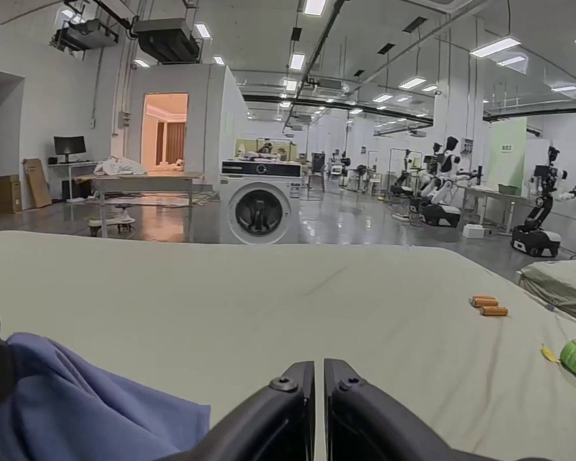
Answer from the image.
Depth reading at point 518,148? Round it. 3.9m.
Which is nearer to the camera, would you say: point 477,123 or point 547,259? Point 547,259.
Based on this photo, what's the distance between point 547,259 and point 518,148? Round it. 2.1m.
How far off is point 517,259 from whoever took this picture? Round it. 2.9m.
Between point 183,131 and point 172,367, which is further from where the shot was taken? Point 183,131.
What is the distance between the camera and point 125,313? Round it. 0.5m.
